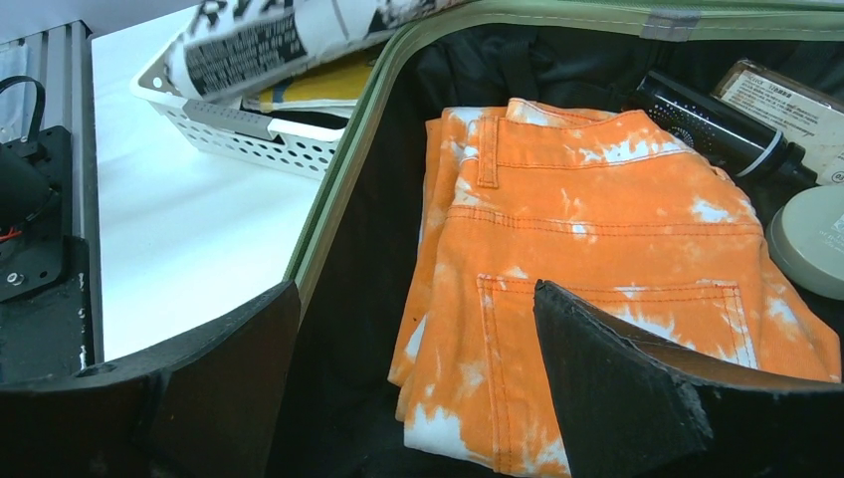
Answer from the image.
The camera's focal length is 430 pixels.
> Distance from the end of the fingers to the orange-and-white cloth at pixel (575, 199), please. Tell me briefly.
Something like 18.5 centimeters.
> Forward gap along the gripper's pointing direction between gripper tips and the basket at pixel (291, 146)? Tell me briefly.
Around 18.7 centimeters to go.
> does the tool need to go right to center on the basket at pixel (291, 146)
(yes/no)
no
